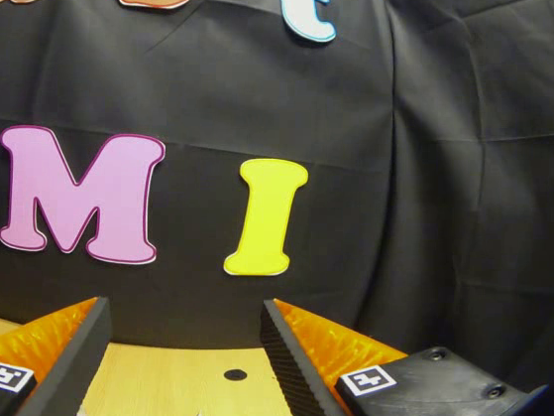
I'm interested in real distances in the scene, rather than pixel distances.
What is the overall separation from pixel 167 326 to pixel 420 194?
0.742 m

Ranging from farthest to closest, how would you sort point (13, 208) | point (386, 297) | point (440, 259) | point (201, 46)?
point (386, 297) > point (440, 259) > point (201, 46) > point (13, 208)

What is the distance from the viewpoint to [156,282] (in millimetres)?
656

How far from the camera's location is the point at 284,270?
2.515 ft

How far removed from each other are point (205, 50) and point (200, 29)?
6.3cm

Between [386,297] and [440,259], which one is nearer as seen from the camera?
[440,259]

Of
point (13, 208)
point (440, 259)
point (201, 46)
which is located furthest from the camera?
point (440, 259)

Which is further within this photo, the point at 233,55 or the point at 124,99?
the point at 233,55

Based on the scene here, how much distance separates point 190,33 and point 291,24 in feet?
0.864

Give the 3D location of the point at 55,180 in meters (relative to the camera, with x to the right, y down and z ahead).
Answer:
(-0.436, -0.051, 0.521)

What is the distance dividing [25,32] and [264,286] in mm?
883

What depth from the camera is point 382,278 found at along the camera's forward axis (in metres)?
0.867

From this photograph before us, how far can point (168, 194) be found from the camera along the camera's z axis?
0.620 metres

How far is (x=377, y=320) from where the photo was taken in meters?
0.860

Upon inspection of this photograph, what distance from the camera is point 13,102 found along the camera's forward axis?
1.473 feet

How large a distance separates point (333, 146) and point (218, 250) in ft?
1.275

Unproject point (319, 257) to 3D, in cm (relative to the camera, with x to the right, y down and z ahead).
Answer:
(11.2, 14.3, 80.0)

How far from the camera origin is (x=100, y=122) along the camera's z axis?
1.764ft

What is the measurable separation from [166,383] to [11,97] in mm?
801

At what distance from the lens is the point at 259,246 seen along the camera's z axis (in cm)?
72.4

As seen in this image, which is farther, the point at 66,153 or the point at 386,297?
the point at 386,297

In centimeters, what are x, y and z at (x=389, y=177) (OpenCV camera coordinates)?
(32.4, -8.5, 86.0)

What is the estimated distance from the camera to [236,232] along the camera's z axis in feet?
2.284
